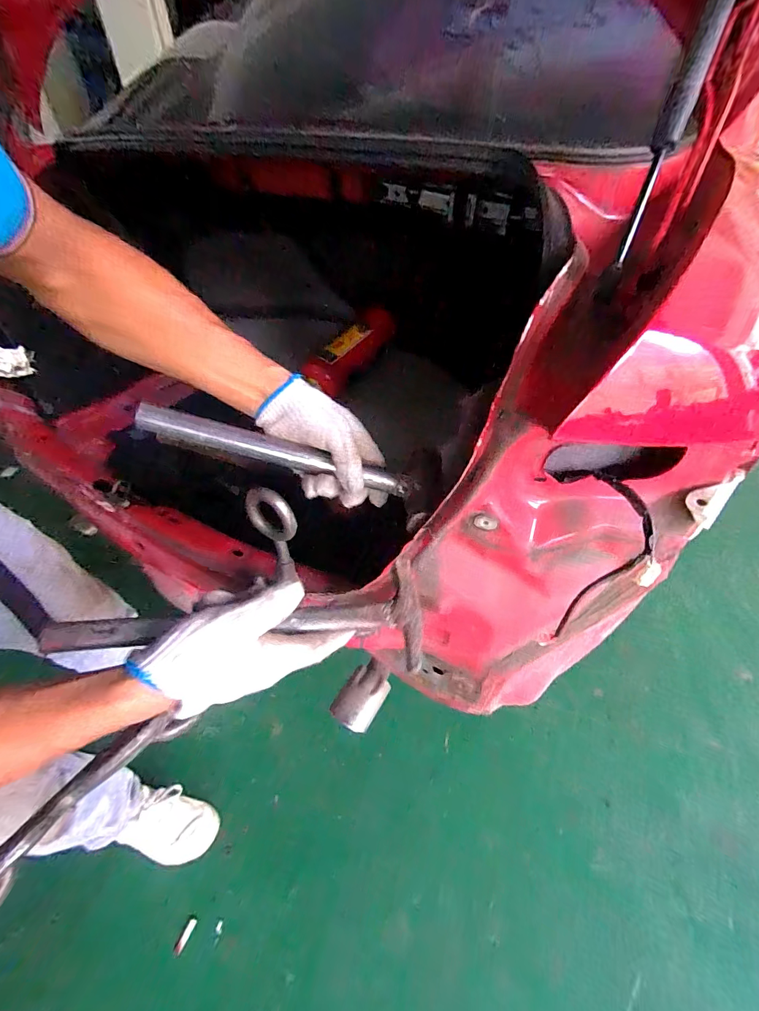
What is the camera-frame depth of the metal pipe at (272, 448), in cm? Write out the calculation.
Opposite edges: (134, 417), (408, 492)
True size across the view ≈ 29.4 cm
Size in the image = sqrt((408 - 134)^2 + (492 - 417)^2) = 284 px
Focal length ≈ 400 px
Distance = focal length * true size / size in the image = 400 * 29.4 / 284 = 41.4 cm
